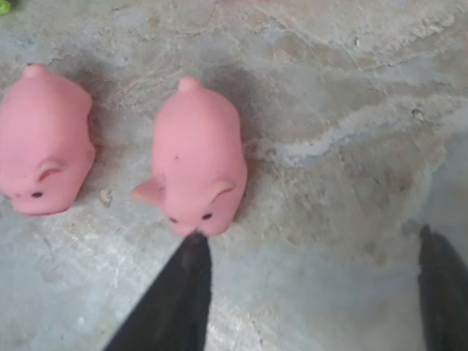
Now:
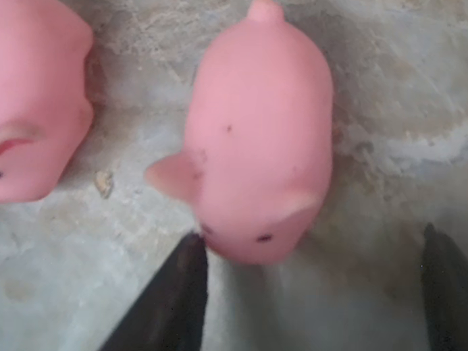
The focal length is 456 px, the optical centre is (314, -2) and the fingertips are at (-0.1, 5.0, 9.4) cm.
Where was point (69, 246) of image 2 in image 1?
[85, 242]
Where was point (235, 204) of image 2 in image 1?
[186, 200]
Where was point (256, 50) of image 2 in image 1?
[187, 108]
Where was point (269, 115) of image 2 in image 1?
[199, 146]
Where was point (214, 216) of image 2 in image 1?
[174, 210]
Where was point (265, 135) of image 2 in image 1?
[199, 158]
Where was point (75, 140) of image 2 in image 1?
[85, 170]
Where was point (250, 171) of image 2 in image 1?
[192, 181]
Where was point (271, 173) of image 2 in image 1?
[204, 179]
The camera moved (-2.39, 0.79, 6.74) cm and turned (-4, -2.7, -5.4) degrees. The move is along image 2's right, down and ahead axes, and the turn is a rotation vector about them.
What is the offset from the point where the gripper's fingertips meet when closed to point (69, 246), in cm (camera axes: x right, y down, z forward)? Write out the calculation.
In image 1: (85, 242)
Lens distortion: small, but non-square pixels can throw off triangulation
Depth ≈ 11.3 cm
Right of the camera ≈ -6.0 cm
Down from the camera ≈ 5.8 cm
Offset = (right, down, depth) - fingertips = (-6.0, 5.8, 11.3) - (-0.1, 5.0, 9.4) = (-5.9, 0.8, 1.9) cm
Between the fingers? no
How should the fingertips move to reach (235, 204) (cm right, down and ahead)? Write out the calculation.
In image 1: (186, 200)
Lens distortion: small, but non-square pixels can throw off triangulation
Depth ≈ 8.4 cm
Right of the camera ≈ -1.4 cm
Down from the camera ≈ 3.6 cm
Offset = (right, down, depth) - fingertips = (-1.4, 3.6, 8.4) - (-0.1, 5.0, 9.4) = (-1.3, -1.4, -1.0) cm
Between the fingers? no
